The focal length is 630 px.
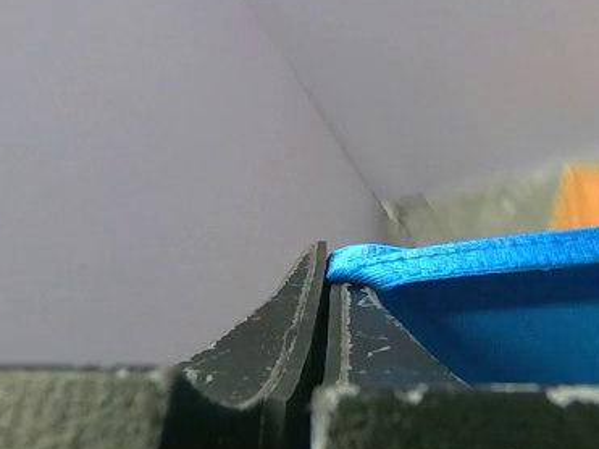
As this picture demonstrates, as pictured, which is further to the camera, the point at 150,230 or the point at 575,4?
the point at 575,4

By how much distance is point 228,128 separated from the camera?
608 mm

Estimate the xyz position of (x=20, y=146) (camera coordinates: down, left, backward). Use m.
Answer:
(-0.048, 0.169, -0.398)

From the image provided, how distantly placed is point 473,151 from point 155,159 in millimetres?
467

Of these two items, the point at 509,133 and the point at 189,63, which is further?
the point at 509,133

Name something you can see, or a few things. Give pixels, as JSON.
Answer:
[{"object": "hem", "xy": [572, 247]}]

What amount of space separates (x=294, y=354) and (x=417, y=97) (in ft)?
2.341

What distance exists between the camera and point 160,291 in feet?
1.569

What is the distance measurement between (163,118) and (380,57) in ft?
1.010

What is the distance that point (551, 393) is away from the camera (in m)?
0.033

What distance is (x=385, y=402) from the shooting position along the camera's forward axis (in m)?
0.033

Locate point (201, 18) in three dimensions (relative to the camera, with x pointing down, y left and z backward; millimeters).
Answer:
(-198, 94, -607)

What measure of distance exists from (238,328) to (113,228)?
373mm

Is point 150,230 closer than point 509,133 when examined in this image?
Yes

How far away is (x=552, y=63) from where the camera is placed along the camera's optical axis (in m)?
0.692

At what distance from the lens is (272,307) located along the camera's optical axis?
10.7 centimetres

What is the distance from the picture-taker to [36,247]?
39.3 cm

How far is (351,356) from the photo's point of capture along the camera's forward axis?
0.086 metres
